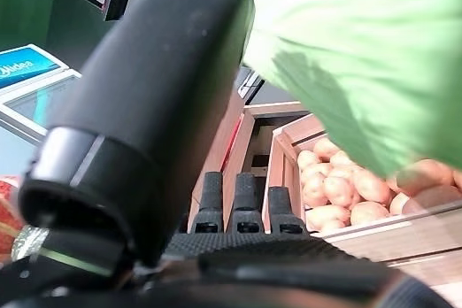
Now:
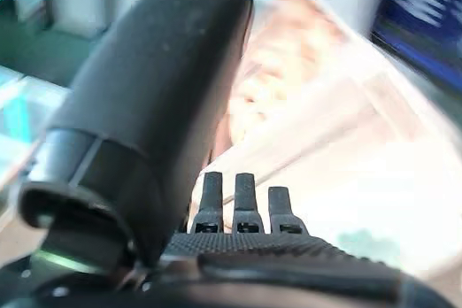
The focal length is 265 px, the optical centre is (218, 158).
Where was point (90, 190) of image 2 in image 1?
on the gripper
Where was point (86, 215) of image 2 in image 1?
on the gripper
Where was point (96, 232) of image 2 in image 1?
on the gripper
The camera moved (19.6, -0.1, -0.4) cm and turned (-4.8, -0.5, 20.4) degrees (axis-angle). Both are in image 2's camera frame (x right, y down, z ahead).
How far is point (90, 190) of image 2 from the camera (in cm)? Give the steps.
In image 1: it moves with the camera, so can't triangulate
Estimated depth ~ 5.0 cm
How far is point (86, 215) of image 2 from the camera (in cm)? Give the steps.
In image 1: it moves with the camera, so can't triangulate
Estimated depth ~ 5.6 cm
